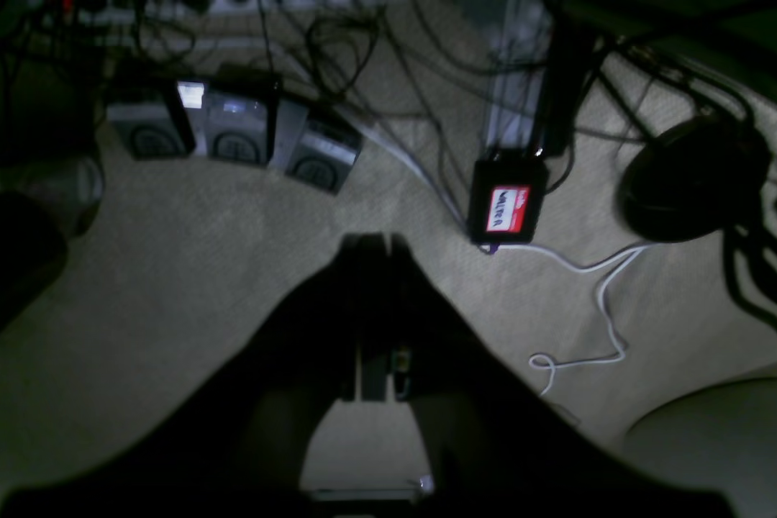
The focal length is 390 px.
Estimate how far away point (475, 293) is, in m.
0.734
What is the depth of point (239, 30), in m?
0.469
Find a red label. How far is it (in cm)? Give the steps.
Pixel: (507, 205)
Endpoints: (489, 206), (525, 211)
Apparent size = √((525 - 489)² + (211 - 206)²) = 36 px
Real size ≈ 5.1 cm
Distance = focal length · real size / apparent size = 390 · 5.1 / 36 = 55.2 cm
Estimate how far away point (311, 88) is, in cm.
50.8
